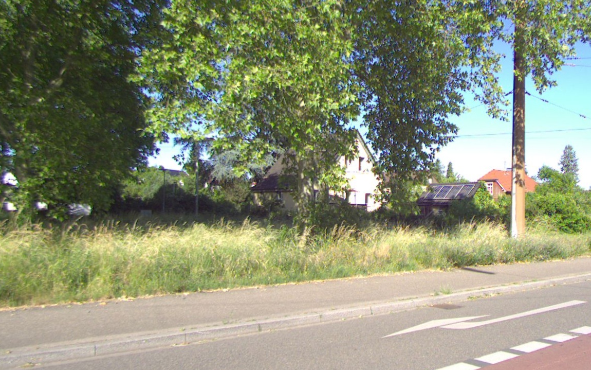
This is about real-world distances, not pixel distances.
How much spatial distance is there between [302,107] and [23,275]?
233 inches

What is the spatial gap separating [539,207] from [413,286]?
19.1 m

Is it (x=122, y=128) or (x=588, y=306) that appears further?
(x=122, y=128)

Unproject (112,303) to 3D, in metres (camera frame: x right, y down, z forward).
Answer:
(-2.67, 1.69, 7.84)

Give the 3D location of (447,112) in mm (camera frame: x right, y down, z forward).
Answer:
(4589, -2107, 15083)

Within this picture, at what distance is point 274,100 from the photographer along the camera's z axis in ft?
34.1

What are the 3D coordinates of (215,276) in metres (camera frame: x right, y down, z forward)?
(-1.41, 1.58, 9.34)

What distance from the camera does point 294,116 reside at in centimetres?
1073

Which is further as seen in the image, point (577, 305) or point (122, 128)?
point (122, 128)

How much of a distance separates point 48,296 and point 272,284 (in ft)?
11.8

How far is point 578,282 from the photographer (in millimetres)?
11007

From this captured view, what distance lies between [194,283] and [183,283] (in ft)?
0.57

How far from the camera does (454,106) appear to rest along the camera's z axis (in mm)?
14670

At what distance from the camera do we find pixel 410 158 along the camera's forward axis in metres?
18.9

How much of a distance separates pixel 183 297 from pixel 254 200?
38.1m

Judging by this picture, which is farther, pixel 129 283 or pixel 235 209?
pixel 235 209

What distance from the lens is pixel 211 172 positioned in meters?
50.4

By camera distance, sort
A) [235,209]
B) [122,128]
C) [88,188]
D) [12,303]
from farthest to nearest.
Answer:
1. [235,209]
2. [122,128]
3. [88,188]
4. [12,303]

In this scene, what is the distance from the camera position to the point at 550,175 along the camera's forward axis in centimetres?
6213

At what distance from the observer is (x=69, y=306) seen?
7.59 meters

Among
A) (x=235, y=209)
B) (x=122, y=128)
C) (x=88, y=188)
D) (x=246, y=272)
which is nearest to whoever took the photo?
(x=246, y=272)

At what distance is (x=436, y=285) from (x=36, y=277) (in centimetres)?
693

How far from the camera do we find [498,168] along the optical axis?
73.3 metres
